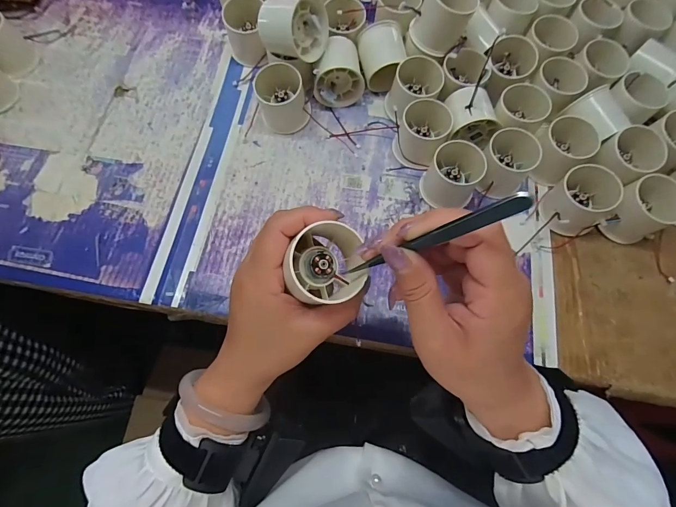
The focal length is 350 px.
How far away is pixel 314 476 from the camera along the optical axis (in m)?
0.301

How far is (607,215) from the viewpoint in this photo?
1.171 feet

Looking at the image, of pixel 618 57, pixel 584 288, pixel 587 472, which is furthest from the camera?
pixel 618 57

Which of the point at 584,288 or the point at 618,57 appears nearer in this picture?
the point at 584,288

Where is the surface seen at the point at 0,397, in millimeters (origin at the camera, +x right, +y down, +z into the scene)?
(-485, 207, 509)

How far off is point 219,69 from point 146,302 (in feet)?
0.953

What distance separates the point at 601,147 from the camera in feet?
1.185

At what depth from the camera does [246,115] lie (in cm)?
41.5

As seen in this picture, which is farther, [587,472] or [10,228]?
[10,228]

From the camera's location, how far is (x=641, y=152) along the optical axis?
0.369 meters

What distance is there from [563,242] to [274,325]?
0.309 meters

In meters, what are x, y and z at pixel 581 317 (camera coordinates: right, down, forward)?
(0.232, 0.061, 0.339)

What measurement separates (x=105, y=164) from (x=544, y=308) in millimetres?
483

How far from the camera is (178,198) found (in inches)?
14.99

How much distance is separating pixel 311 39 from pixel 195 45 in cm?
17.4

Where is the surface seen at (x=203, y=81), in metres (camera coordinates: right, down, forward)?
(-0.163, -0.208, 0.430)

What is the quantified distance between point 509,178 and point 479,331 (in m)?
0.254

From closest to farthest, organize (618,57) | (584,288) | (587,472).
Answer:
(587,472) → (584,288) → (618,57)

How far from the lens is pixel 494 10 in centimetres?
41.0

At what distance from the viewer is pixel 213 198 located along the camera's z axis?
38.0cm

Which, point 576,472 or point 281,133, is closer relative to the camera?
point 576,472

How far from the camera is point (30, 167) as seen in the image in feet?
1.288
